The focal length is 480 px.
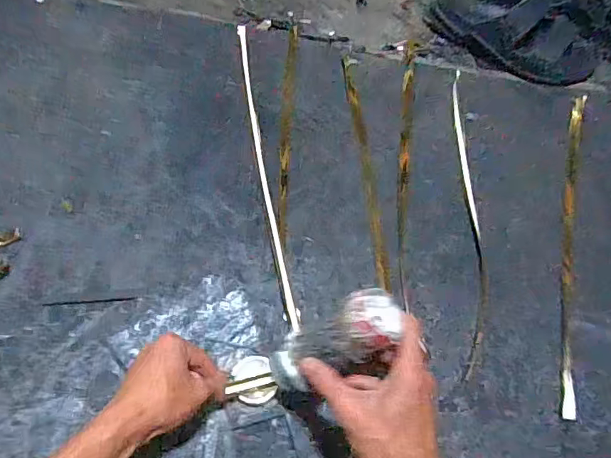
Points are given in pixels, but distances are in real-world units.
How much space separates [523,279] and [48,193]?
0.60 m

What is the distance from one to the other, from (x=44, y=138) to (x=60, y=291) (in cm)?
20.3

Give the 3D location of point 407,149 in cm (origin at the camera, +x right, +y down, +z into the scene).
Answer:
(14.2, -11.2, 69.2)

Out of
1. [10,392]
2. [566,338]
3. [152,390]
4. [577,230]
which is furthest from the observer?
[577,230]

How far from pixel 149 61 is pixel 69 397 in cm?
44.5

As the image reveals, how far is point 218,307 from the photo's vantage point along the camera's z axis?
0.55 metres

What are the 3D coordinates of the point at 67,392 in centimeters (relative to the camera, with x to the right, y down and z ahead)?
(-25.1, 17.3, 48.7)

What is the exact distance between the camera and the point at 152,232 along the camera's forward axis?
0.59m

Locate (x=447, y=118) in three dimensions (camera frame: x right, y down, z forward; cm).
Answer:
(20.1, -15.8, 70.4)

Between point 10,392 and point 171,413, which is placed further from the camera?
point 10,392

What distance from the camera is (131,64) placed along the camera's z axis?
647 mm

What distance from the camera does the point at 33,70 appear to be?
0.62m

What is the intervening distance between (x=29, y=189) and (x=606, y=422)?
2.356 feet

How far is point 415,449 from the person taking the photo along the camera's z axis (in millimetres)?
378

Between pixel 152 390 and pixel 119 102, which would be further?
pixel 119 102

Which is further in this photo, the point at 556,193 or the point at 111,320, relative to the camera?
the point at 556,193

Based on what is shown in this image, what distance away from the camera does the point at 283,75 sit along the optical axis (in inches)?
27.30

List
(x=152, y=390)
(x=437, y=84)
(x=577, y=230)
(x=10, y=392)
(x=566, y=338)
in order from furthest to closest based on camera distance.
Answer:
(x=437, y=84)
(x=577, y=230)
(x=566, y=338)
(x=10, y=392)
(x=152, y=390)

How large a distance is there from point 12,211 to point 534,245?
0.65 meters

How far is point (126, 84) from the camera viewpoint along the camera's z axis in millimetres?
639

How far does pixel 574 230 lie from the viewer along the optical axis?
2.179ft

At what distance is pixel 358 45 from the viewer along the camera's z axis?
2.543ft

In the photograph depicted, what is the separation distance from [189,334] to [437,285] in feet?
1.02
